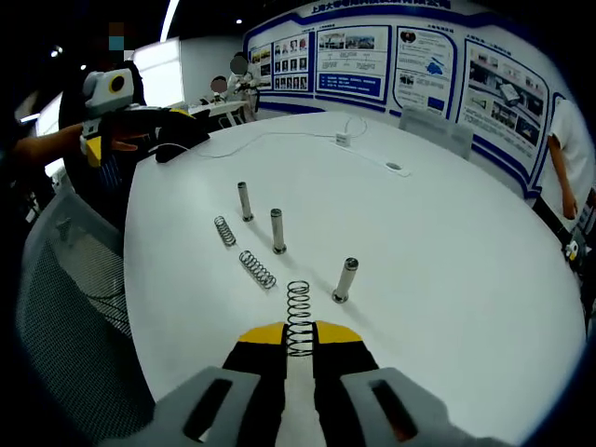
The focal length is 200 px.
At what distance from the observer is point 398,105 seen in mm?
1656

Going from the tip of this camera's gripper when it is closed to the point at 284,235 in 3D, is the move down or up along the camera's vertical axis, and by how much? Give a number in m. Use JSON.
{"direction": "up", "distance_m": 0.056}

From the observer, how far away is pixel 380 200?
0.324 meters

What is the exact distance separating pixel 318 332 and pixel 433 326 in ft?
0.505

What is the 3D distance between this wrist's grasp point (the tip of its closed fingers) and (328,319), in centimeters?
5.8

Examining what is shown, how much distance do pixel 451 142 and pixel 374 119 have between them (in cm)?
154.8

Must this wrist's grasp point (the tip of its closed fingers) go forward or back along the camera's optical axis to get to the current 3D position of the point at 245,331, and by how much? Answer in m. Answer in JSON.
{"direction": "forward", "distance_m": 0.037}

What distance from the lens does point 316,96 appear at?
8.045 ft

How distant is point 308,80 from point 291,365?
3.279m

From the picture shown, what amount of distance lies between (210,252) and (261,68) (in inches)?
172.73

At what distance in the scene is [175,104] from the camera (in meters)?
2.906

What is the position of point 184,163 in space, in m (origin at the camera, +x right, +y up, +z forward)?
(-0.332, 0.192, 0.466)

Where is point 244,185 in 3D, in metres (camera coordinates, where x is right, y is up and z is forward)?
(-0.074, 0.058, 0.242)

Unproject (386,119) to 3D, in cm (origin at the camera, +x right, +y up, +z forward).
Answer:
(98.8, 129.8, 187.9)

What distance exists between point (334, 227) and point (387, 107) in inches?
88.88

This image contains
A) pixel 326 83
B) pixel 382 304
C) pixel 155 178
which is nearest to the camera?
pixel 382 304

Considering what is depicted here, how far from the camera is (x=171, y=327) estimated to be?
0.503 ft

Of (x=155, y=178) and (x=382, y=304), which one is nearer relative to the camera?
(x=382, y=304)

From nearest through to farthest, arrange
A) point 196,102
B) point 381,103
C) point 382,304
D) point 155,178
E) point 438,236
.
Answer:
point 382,304 < point 438,236 < point 155,178 < point 381,103 < point 196,102

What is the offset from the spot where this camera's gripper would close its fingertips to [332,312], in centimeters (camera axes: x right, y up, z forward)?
(2.7, -1.8, 5.3)

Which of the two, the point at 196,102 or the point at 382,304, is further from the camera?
the point at 196,102

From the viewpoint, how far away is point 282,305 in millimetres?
184

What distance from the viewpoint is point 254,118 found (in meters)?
2.326

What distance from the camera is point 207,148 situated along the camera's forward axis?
54.6 cm

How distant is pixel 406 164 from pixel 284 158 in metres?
0.333

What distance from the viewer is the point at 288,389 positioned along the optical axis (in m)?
0.123

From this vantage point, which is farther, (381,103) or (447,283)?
(381,103)
